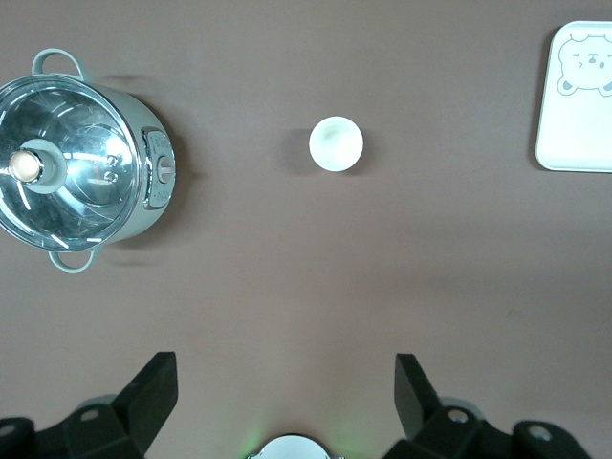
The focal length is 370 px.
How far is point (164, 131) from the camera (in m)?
0.58
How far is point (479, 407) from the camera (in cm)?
68.1
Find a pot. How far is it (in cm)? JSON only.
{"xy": [88, 174], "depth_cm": 58.0}
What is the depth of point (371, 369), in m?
0.68
